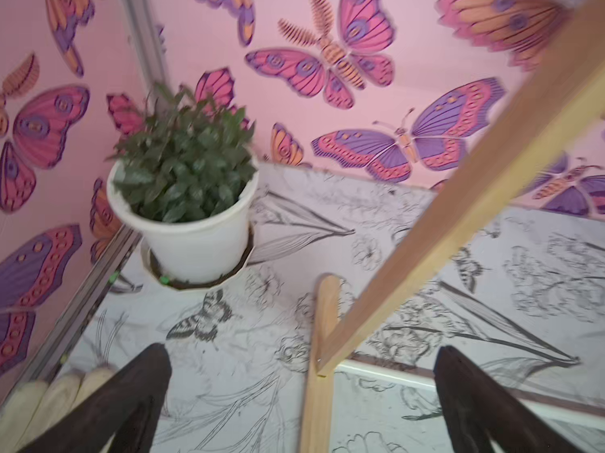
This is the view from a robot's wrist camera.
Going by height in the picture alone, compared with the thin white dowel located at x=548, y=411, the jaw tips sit higher.
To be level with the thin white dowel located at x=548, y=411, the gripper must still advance 0.124 meters.
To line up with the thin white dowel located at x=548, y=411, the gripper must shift right.
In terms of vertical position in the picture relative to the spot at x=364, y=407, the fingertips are further up.
